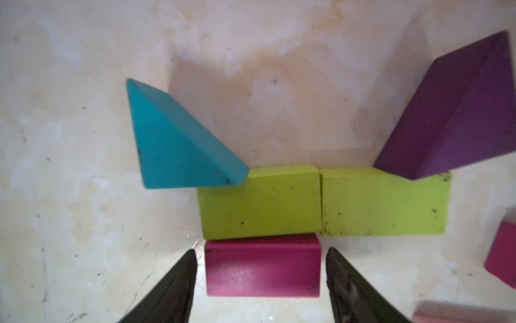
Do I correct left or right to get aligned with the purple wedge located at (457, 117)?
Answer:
Right
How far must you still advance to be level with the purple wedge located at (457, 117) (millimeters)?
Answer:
5 millimeters
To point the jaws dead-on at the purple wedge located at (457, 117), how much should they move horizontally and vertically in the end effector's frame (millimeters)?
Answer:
Right 74 millimeters, up 70 millimeters
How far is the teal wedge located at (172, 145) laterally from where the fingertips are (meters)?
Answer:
Left 0.035 meters
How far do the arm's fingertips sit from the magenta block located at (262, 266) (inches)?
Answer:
0.1 inches
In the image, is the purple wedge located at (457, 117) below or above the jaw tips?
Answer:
Above
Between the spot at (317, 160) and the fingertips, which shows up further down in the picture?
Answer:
The fingertips
